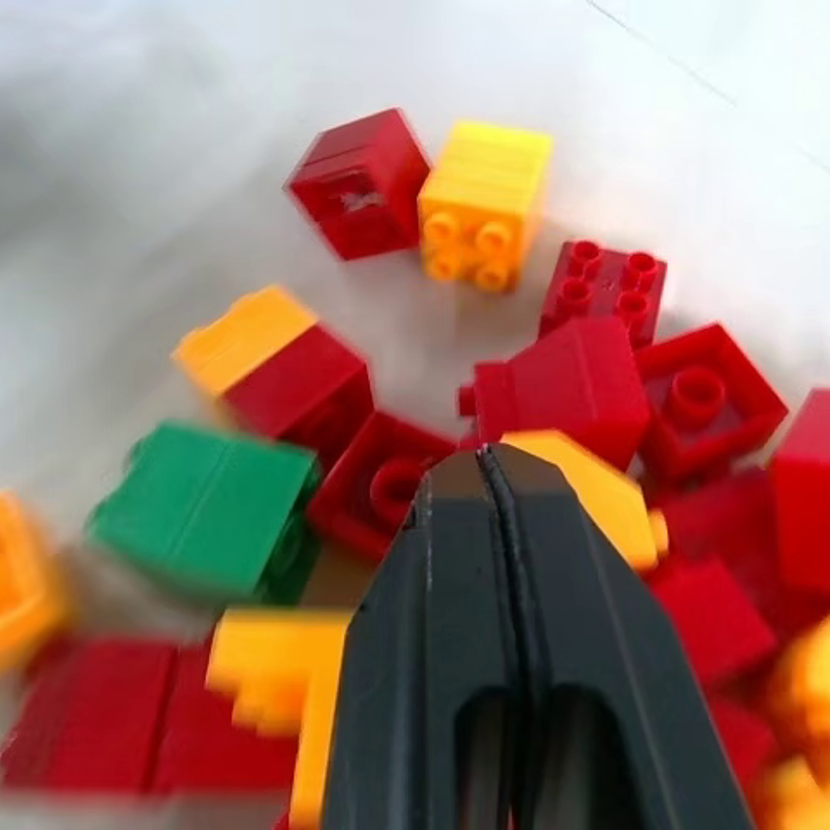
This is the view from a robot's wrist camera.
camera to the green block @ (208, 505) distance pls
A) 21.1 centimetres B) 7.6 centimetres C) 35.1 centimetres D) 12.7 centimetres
D
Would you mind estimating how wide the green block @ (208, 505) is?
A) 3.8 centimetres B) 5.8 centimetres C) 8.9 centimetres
A
